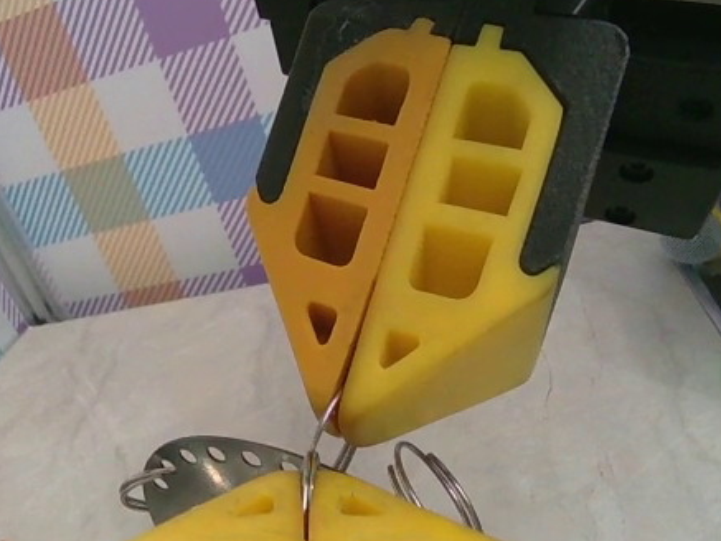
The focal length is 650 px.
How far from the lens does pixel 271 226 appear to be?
103mm

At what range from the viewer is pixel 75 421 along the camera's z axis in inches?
22.49

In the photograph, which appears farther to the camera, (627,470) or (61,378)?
(61,378)

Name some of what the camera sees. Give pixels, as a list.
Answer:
- perforated silver tag [195,467]
- keyring [311,464]

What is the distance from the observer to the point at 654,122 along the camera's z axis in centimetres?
13.4

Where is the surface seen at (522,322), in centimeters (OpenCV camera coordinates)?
(2.3, 0.7, 9.6)

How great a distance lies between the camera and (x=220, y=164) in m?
0.74

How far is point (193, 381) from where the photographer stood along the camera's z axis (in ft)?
1.90

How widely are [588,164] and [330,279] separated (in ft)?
0.13

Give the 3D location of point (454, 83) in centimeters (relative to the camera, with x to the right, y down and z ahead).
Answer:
(1.4, -2.9, 10.1)

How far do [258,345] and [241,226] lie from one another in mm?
219

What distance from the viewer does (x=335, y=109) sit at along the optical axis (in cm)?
10.5

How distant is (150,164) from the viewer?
0.75 metres

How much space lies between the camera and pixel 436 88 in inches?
3.99

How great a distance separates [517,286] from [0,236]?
844mm

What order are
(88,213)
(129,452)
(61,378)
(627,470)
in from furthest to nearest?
(88,213)
(61,378)
(129,452)
(627,470)

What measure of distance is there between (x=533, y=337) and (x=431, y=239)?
0.071ft

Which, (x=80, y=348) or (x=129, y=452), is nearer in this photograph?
(x=129, y=452)
